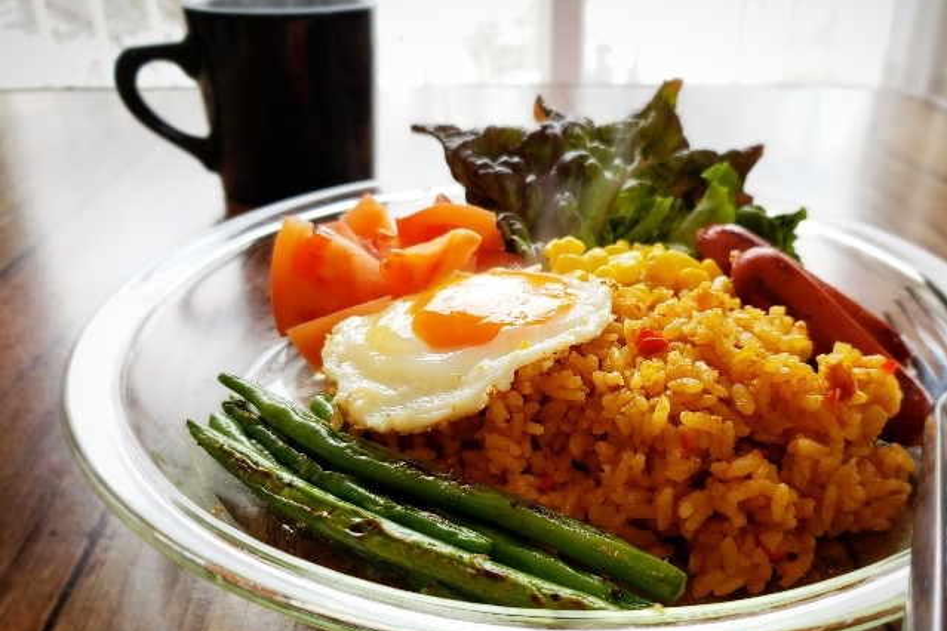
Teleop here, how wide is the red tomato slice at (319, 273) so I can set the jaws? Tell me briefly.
Probably around 3 centimetres.
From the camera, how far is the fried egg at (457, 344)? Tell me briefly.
Estimated at 39 centimetres.
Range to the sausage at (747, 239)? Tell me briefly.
About 44 centimetres.
